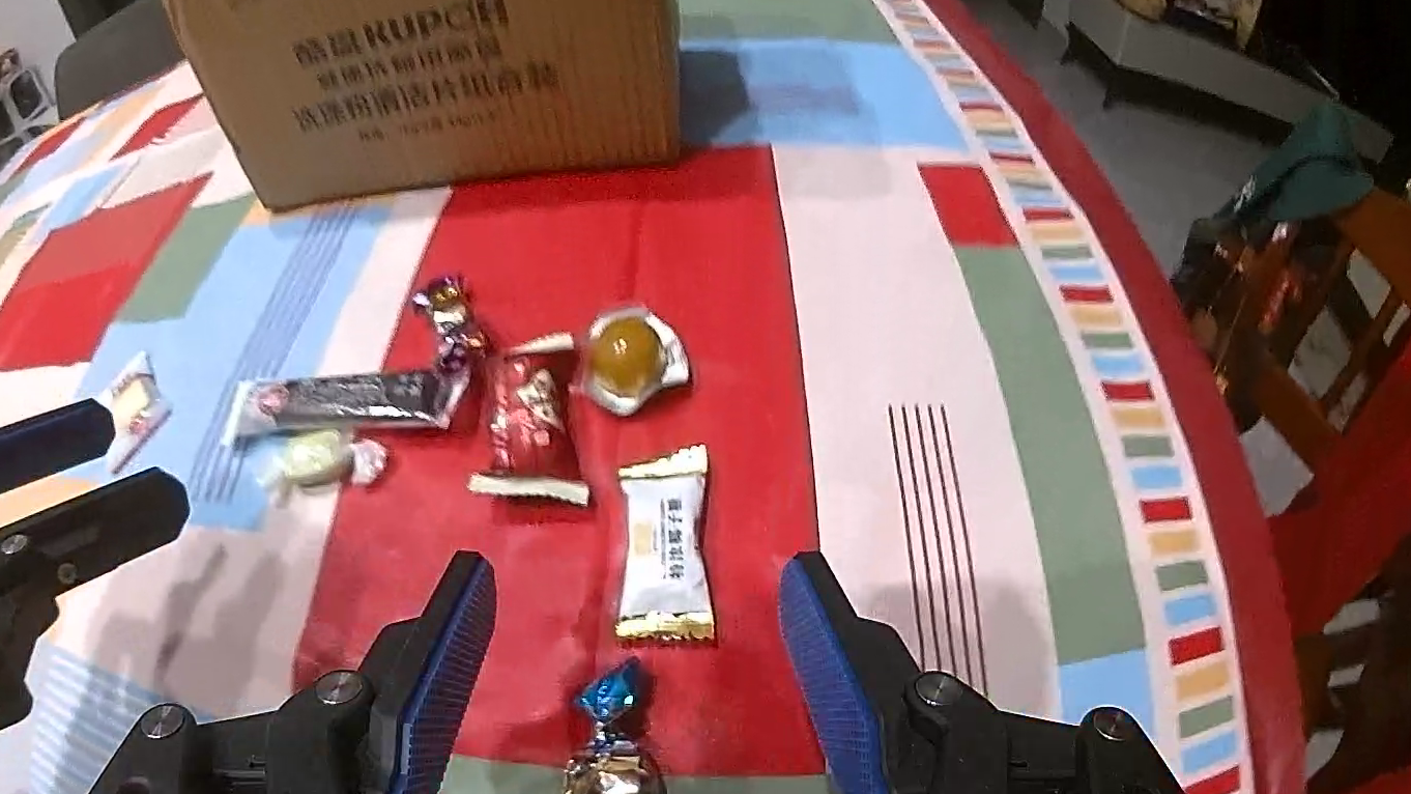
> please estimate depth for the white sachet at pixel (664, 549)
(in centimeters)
17.1
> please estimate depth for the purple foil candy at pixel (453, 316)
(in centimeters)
22.2
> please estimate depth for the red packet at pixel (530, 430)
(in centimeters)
18.9
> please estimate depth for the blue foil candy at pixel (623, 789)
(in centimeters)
12.9
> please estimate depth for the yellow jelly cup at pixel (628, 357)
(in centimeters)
20.8
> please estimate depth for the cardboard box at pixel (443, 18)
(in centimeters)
22.1
